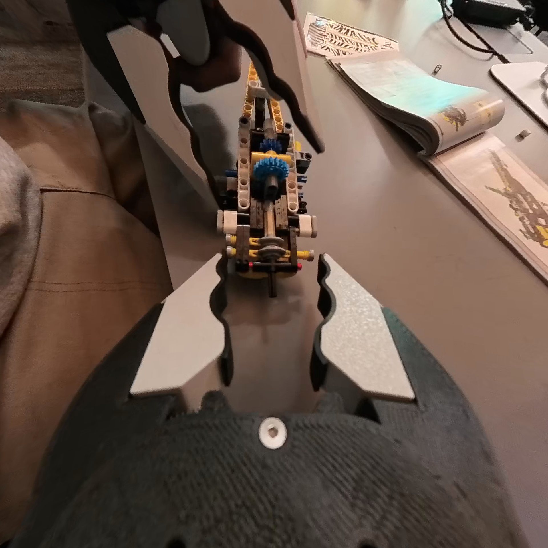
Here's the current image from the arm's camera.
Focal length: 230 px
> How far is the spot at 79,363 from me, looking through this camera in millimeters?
From the viewpoint of this photo, the spot at 79,363 is 164 millimeters away.
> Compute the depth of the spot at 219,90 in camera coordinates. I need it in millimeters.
The camera's distance to the spot at 219,90 comes out to 243 millimeters.
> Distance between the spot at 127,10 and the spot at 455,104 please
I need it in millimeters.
The 3D distance between the spot at 127,10 and the spot at 455,104 comes to 313 millimeters.
